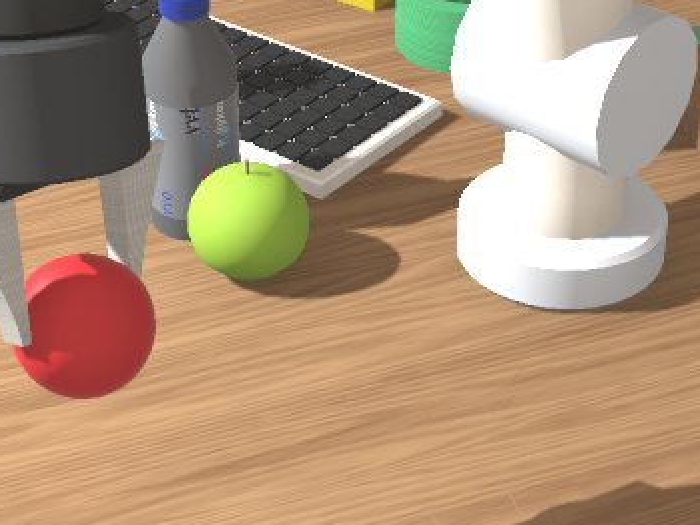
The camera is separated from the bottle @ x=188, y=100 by 108.0 centimetres.
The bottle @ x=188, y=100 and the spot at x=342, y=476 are 25.4 centimetres apart.
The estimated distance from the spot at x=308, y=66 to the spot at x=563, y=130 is 31.0 centimetres.
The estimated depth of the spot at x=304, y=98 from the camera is 124.4 centimetres.
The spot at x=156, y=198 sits 113.1 centimetres from the camera.
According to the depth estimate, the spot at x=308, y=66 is 128.0 centimetres from the camera.
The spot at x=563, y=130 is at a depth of 101.4 centimetres.
